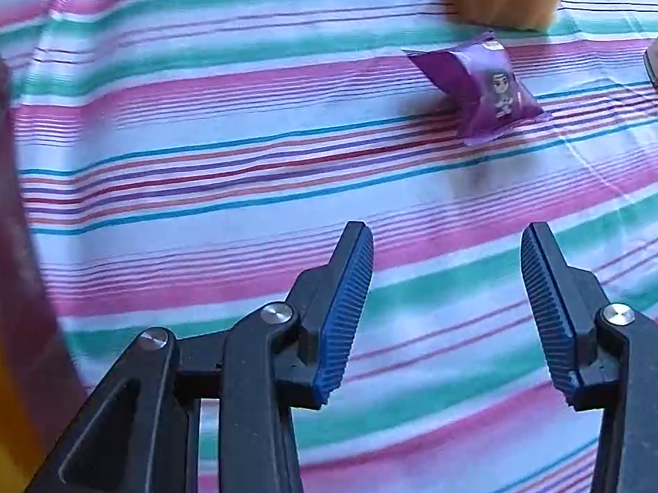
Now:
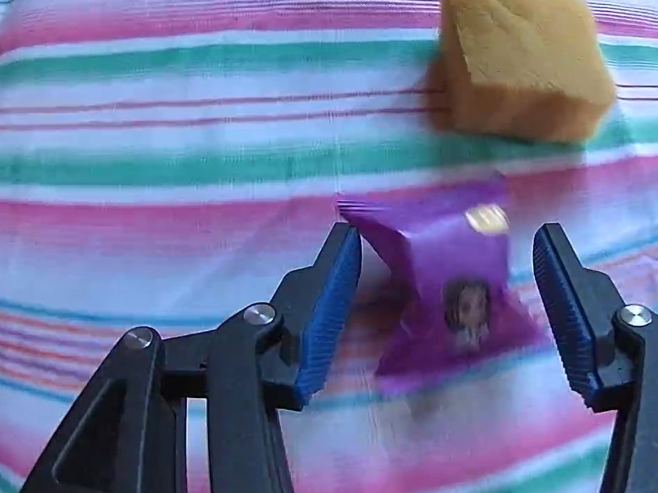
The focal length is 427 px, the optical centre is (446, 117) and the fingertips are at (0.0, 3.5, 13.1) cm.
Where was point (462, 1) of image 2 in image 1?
out of view
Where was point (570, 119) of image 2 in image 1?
[535, 8]
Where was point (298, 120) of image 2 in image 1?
[369, 19]
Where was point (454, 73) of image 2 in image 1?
out of view
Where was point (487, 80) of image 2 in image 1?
out of view
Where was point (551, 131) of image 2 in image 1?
[526, 18]
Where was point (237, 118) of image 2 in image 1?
[330, 20]
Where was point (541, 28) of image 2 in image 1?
out of view
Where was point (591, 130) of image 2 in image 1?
[550, 21]
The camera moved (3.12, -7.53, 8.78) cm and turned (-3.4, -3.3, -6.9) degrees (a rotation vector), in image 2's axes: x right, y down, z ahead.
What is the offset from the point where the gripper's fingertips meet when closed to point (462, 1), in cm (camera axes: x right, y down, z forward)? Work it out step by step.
Match in image 1: out of view, so can't triangulate
Depth by eye ≈ 15.3 cm
Right of the camera = (x − centre x) × depth ÷ focal length = (462 − 446) × 15.3 ÷ 427 = 0.6 cm
Down from the camera = (y − centre y) × depth ÷ focal length = (1 − 117) × 15.3 ÷ 427 = -4.2 cm
Offset = (right, down, depth) − fingertips = (0.6, -4.2, 15.3) − (0.0, 3.5, 13.1) = (0.6, -7.7, 2.2) cm
Between the fingers? no
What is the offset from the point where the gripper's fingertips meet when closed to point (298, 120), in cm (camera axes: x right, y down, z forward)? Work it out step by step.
Match in image 1: (369, 19)
Lens distortion: small
Corrected for the turn = (369, 19) rotated by (3.4, 3.3, 6.9) degrees = (407, -14)
Disparity in y = -14 − 120 = -134 px
Pixels from centre = -14 − 117 = -131 px
Depth = (focal length × move down − pixels from centre × move ahead) ÷ disparity = (427 × (-7.53) − (-131) × 8.78) ÷ (-134) = (-3215.31 − (-1150.18)) ÷ (-134) = -2065.13 ÷ (-134) = 15.4 cm
Right of the camera ≈ -5.6 cm
Down from the camera ≈ 0.1 cm
Offset = (right, down, depth) − fingertips = (-5.6, 0.1, 15.4) − (0.0, 3.5, 13.1) = (-5.6, -3.4, 2.3) cm
Between the fingers? no
